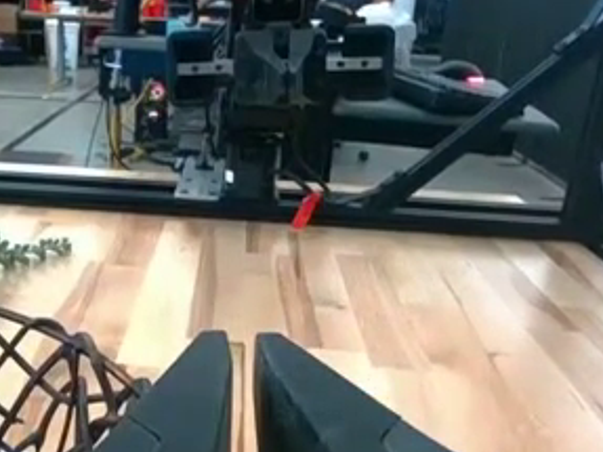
### Work out how much farther the surface at (53, 186) lies from the camera than the surface at (511, 385) does. A rough figure will do.
0.23 metres

### Work out how much farther the surface at (566, 104) lies from the camera than the surface at (383, 80) does. A rough figure will do.
0.22 metres

### what is distance between the surface at (566, 104) and the surface at (471, 398)
A rough figure will do.
0.49 metres

### In this picture, how far from the camera is the surface at (402, 343)? A rough figure will do.
0.50 metres

### What is the distance between the surface at (402, 343) and the surface at (511, 385), measured point to point? A rough figure will do.
0.08 metres

### From the viewpoint of this shot, is the surface at (471, 398) under 0.2 metres away? True or false?
false

### Is the gap between the camera and the surface at (200, 85) smaller than 0.28 metres? True or false?
false

